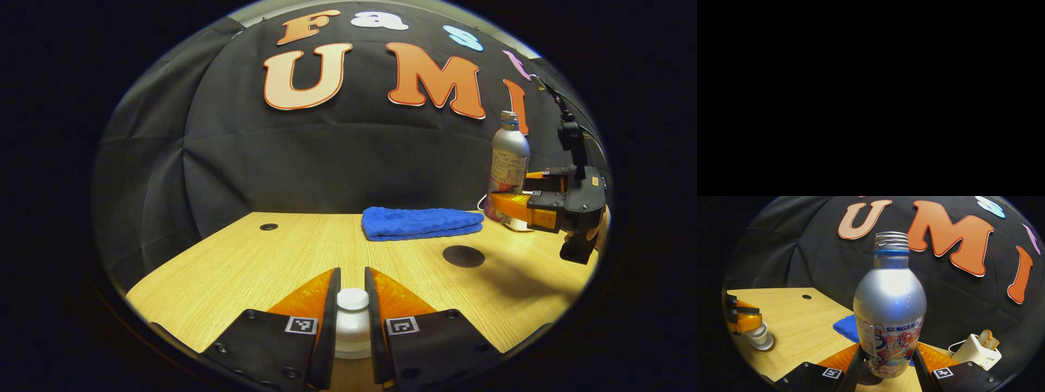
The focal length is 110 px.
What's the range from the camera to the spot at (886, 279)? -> Around 7.8cm.
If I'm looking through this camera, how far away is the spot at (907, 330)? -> It's roughly 7.7cm from the lens.
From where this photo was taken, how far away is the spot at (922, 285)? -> Approximately 37.9cm.
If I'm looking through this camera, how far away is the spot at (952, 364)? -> Roughly 6.4cm from the viewpoint.
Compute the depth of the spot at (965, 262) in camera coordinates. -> Roughly 27.3cm from the viewpoint.
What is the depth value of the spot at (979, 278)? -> Depth: 25.6cm.
